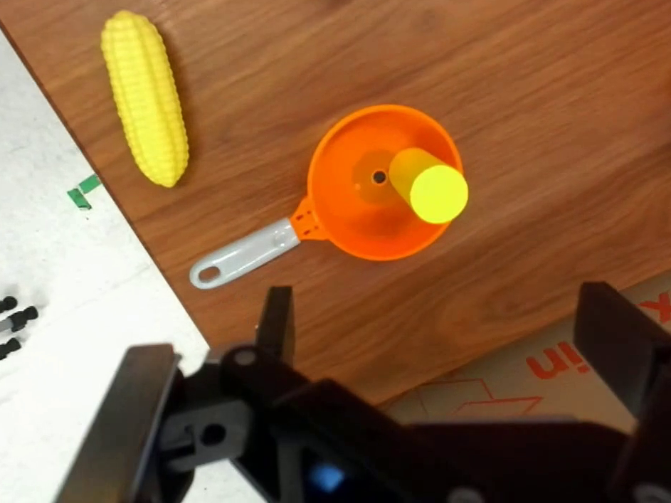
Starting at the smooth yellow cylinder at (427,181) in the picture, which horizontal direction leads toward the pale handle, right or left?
Left
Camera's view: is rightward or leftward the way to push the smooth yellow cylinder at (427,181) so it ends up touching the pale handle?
Leftward
